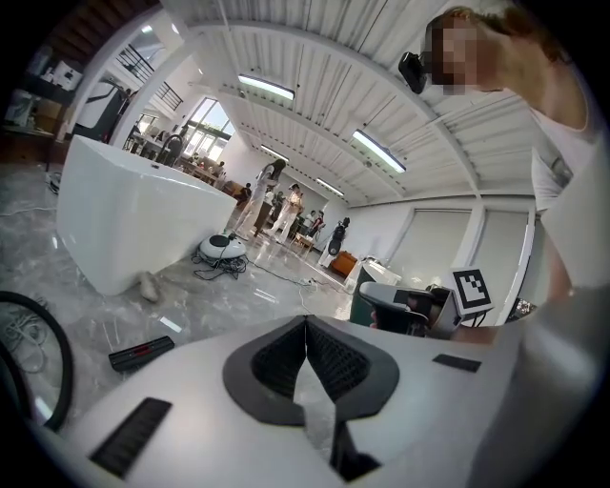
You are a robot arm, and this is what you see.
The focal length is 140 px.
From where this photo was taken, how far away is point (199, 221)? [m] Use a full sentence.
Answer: Looking through the camera, point (199, 221) is about 0.956 metres away.
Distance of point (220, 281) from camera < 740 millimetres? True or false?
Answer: false
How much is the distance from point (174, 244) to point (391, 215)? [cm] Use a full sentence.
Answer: The direct distance between point (174, 244) and point (391, 215) works out to 450.6 centimetres.
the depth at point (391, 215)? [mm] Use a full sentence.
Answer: The distance between the lens and point (391, 215) is 3667 millimetres.
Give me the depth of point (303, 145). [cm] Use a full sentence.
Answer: The depth of point (303, 145) is 383.4 centimetres.
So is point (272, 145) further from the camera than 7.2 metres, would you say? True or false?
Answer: false
